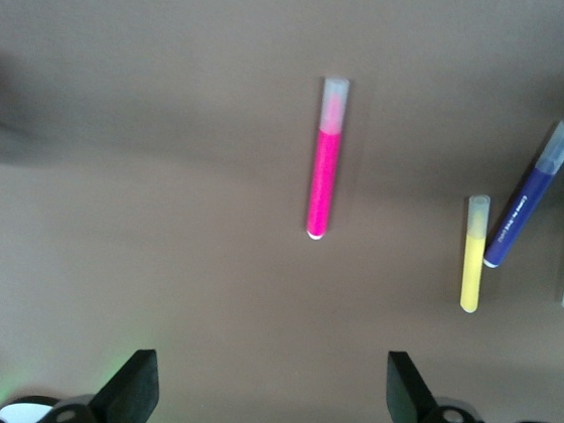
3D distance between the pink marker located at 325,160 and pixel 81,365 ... 429 millimetres
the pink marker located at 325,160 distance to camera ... 288 millimetres
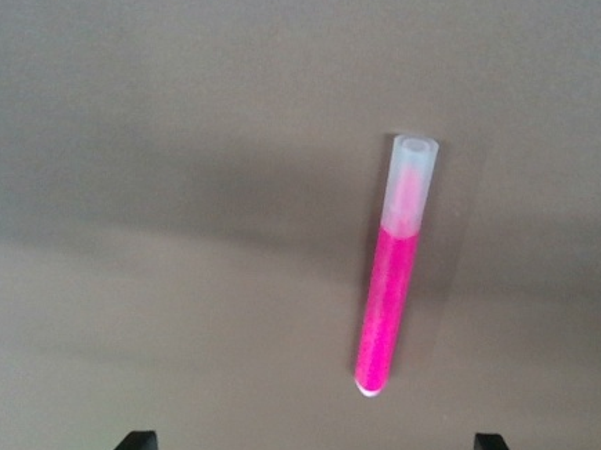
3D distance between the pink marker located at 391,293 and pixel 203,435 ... 165 millimetres
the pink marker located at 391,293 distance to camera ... 219 millimetres
